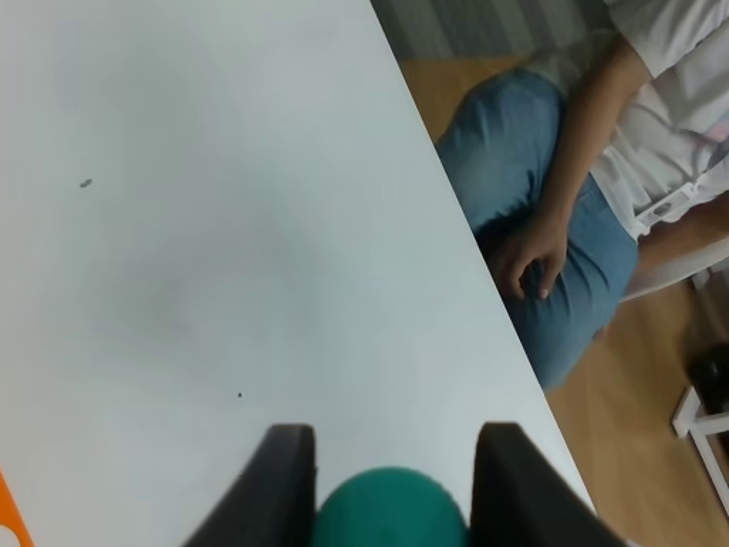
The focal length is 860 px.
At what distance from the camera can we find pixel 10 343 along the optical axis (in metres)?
0.33

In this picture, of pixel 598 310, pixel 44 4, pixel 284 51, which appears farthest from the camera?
pixel 598 310

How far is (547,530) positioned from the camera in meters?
0.09

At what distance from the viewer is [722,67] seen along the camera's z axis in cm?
115.8

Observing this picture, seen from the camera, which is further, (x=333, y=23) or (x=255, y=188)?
(x=333, y=23)

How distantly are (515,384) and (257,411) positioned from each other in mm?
260

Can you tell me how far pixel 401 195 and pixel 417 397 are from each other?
0.15 metres

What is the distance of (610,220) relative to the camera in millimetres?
1287

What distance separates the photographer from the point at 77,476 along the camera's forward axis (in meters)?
0.34

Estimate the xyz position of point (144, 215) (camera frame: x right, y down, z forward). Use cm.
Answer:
(-10.3, -2.7, 40.6)

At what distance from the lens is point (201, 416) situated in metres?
0.39

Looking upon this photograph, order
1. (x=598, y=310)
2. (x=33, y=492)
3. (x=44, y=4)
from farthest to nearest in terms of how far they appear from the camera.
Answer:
(x=598, y=310), (x=44, y=4), (x=33, y=492)

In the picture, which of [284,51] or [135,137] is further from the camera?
[284,51]

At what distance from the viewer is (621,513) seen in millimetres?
2367

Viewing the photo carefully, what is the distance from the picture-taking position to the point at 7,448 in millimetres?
318

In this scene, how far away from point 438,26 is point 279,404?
70.24 inches

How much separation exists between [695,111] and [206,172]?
0.93 meters

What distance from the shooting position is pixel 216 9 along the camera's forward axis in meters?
0.50

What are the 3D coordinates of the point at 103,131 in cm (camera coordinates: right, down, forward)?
(-12.2, -6.6, 40.4)

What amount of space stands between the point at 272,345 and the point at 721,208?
44.95 inches

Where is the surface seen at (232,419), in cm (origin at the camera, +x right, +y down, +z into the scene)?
(-6.2, 6.9, 40.5)

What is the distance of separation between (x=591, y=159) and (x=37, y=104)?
942mm
